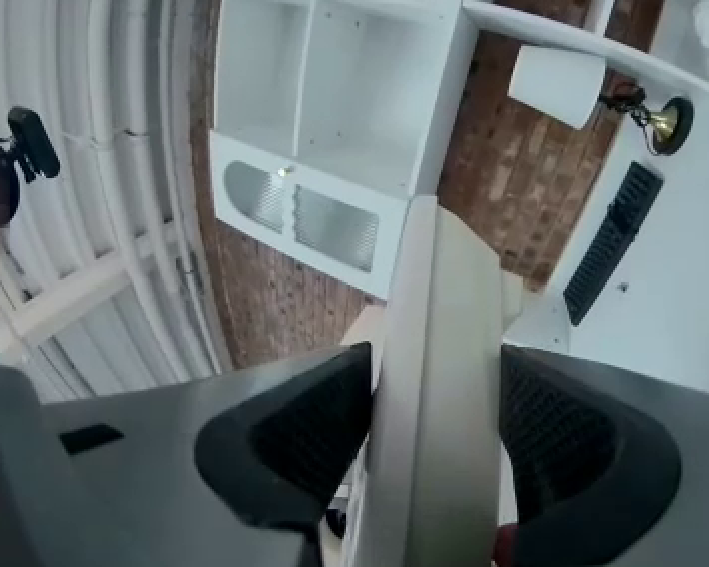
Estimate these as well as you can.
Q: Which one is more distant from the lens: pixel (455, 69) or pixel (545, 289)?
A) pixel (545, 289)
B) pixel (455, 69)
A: A) pixel (545, 289)
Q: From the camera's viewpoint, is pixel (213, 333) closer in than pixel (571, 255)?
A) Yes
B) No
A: B) No
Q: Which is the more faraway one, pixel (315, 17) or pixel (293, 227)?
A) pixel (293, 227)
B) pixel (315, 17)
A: A) pixel (293, 227)
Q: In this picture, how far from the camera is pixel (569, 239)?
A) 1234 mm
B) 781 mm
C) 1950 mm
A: B) 781 mm
